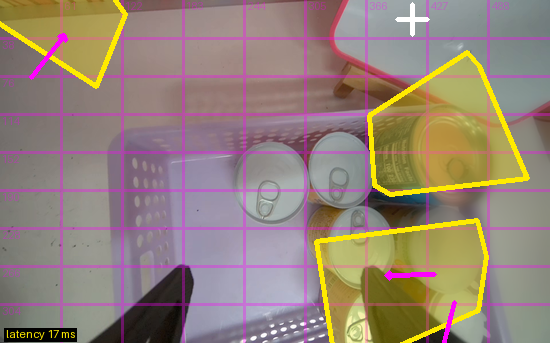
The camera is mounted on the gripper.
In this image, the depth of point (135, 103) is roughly 231 mm.
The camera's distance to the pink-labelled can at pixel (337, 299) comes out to 208 mm.
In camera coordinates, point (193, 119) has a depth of 241 mm.
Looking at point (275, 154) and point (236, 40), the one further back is point (236, 40).
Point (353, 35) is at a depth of 212 mm.
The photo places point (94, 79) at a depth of 227 mm.
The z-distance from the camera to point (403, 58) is 222 mm.
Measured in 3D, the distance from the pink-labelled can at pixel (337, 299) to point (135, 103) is 314 mm.
